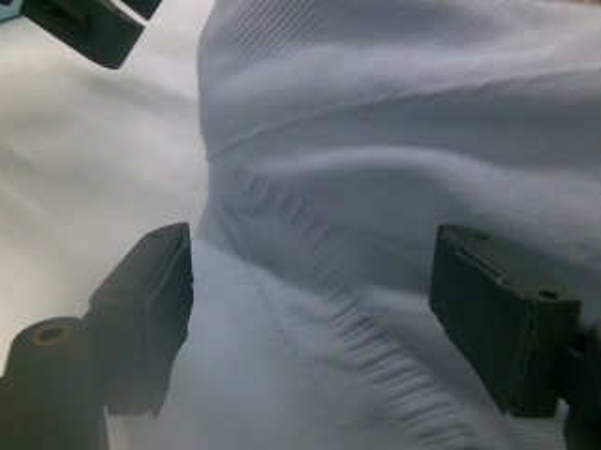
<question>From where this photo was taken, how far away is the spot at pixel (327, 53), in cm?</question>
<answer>It's 12.9 centimeters away.</answer>
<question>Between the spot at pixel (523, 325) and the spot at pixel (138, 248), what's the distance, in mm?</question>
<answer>Approximately 75 millimeters.</answer>
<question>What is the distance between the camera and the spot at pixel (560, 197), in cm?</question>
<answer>Maybe 8.5 centimeters.</answer>
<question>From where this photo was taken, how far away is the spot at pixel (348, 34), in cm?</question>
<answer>About 12.6 centimeters.</answer>
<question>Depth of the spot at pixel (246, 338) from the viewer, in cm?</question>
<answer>The spot at pixel (246, 338) sits about 14.6 centimeters away.</answer>
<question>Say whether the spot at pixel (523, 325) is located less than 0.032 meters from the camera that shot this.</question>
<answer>No</answer>
